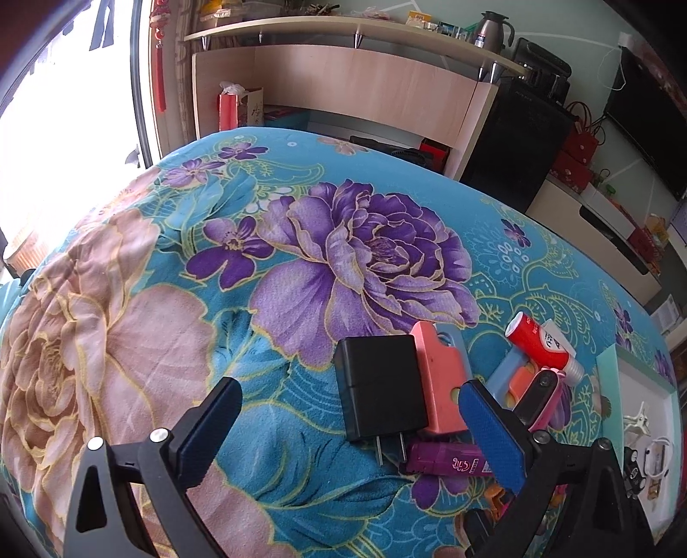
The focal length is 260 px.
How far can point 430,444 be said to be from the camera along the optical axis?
11.6 centimetres

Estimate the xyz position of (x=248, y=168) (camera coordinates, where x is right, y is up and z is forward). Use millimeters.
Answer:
(-116, 156, 261)

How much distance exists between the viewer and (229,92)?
0.82 m

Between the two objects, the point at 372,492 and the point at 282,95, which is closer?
the point at 372,492

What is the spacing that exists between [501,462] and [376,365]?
0.07 metres

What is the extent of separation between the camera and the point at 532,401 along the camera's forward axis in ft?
0.39

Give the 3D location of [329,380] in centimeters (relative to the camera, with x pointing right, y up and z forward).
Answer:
(-1.1, -4.4, 14.4)

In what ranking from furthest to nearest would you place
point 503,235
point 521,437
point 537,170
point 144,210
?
point 537,170 > point 503,235 > point 144,210 > point 521,437

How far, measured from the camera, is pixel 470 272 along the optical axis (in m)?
0.22

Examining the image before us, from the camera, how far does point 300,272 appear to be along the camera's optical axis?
0.606 feet

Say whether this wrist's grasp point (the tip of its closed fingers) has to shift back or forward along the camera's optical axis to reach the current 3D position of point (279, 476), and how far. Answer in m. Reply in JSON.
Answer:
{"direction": "back", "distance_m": 0.024}

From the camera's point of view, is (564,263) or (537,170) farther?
(537,170)

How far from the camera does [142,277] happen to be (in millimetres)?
151

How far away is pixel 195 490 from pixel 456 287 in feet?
0.74

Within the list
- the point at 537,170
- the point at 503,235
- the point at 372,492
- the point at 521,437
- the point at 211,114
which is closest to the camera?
the point at 521,437

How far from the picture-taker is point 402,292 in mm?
191

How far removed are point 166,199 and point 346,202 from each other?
0.606ft

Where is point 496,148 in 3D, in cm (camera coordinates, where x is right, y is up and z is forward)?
(63.9, 66.6, 86.5)

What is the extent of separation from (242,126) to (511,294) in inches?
50.50

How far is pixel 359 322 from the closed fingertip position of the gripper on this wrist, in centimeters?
4.5

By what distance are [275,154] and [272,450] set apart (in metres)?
0.32

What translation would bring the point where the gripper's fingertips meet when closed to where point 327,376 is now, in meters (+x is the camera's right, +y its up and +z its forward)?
(-0.012, -0.007, 0.015)

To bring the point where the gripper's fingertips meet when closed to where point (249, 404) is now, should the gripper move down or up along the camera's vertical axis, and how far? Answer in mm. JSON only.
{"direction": "down", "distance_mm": 19}

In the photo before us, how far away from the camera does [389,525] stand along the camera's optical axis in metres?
0.10

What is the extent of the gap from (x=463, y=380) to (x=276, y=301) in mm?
126

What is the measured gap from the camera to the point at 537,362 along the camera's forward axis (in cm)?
14.5

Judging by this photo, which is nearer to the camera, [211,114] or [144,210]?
[144,210]
